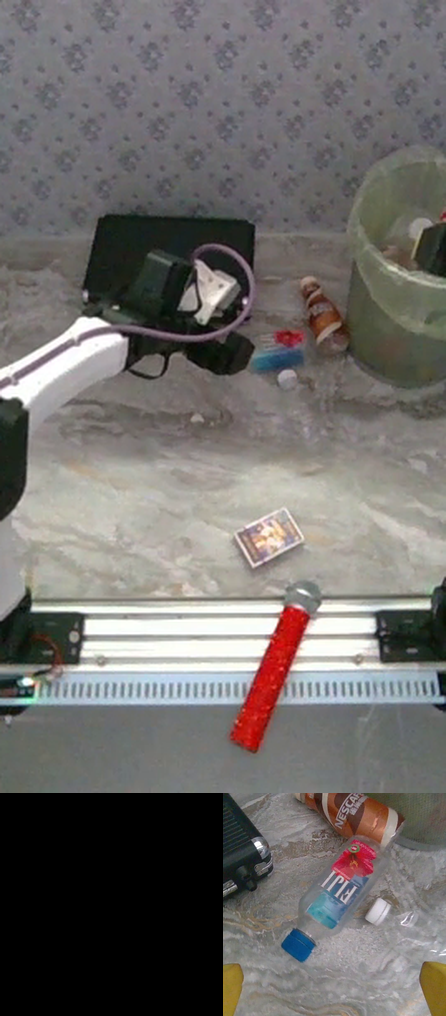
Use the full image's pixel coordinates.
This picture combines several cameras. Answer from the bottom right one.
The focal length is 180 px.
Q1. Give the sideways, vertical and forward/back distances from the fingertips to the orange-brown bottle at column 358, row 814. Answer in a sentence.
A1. Travel 34 millimetres right, 76 millimetres up and 180 millimetres forward.

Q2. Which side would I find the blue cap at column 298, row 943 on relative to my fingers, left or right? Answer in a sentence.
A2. It's left for the blue cap at column 298, row 943.

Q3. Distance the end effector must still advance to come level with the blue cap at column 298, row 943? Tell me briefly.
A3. 74 millimetres forward.

